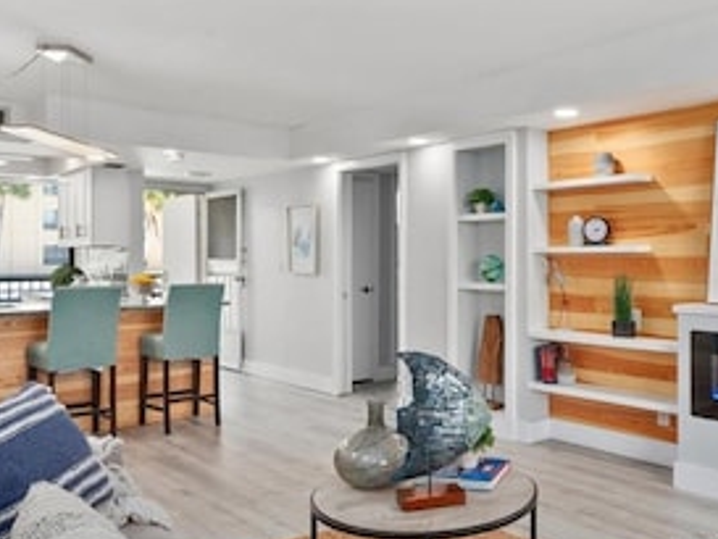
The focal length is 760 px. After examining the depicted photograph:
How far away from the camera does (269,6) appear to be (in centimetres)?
376

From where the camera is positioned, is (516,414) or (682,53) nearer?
(682,53)

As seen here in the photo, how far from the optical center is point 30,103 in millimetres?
6104

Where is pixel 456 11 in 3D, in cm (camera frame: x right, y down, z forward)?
(49, -127, 368)

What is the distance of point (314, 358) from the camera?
742cm

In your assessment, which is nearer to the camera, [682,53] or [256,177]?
[682,53]

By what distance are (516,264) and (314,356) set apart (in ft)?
9.56

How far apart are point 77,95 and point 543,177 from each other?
339cm

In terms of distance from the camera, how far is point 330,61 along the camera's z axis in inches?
186

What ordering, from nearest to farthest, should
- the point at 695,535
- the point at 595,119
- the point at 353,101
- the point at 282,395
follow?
1. the point at 695,535
2. the point at 595,119
3. the point at 353,101
4. the point at 282,395

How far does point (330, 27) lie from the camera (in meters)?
4.04

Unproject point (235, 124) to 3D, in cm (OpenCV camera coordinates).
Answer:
(-101, -126, 690)

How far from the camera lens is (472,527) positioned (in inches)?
87.3

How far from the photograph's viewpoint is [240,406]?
21.7 feet

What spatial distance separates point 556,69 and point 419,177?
1.90 meters

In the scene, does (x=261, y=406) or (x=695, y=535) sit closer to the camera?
(x=695, y=535)

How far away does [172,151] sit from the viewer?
657 cm

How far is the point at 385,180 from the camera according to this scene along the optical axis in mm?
7781

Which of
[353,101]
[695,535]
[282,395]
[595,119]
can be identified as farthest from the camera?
[282,395]

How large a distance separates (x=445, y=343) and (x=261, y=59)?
97.1 inches

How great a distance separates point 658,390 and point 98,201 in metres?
5.40

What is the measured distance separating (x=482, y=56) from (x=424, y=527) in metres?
3.06

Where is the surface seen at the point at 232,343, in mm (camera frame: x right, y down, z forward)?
(-1285, 788, 8695)
